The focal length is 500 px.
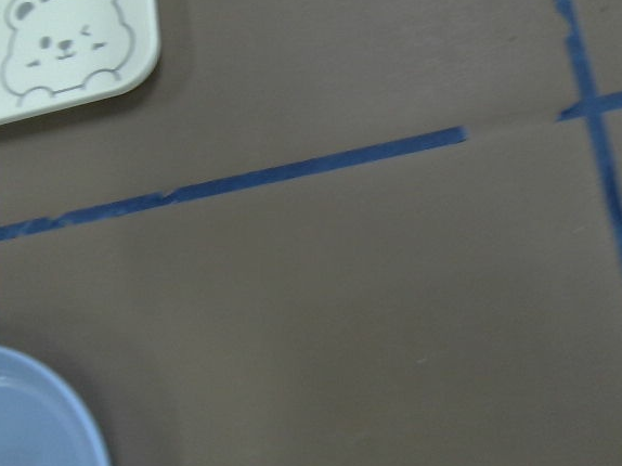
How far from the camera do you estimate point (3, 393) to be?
0.327 metres

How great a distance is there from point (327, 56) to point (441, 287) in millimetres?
163

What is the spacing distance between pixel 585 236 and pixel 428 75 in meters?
0.133

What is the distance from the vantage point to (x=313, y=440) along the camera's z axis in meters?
0.292

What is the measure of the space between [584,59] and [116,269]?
1.045 ft

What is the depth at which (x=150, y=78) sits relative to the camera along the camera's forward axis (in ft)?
1.131

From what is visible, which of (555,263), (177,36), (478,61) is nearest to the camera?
(555,263)

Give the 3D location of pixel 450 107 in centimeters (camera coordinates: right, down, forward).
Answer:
(8.5, -7.7, 30.4)

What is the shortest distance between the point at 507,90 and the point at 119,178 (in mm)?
255

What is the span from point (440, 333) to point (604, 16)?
0.699 ft

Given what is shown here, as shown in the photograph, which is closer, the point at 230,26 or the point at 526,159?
the point at 526,159

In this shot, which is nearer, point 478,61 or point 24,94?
point 478,61

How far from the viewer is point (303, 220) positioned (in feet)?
1.021

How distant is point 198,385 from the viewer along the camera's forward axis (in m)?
0.308

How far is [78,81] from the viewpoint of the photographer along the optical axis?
0.350 meters

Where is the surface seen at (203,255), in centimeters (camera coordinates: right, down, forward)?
(-6.9, 1.4, 32.0)

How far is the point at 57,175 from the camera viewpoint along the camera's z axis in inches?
13.69

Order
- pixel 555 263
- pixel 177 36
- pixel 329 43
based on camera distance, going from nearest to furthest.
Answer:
pixel 555 263 → pixel 329 43 → pixel 177 36

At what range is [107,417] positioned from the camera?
1.034ft

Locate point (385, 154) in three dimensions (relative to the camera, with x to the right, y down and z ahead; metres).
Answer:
(0.046, -0.048, 0.307)

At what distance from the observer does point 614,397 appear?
26.6 cm

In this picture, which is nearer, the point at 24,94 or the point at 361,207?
the point at 361,207

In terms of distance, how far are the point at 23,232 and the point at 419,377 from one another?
0.279m
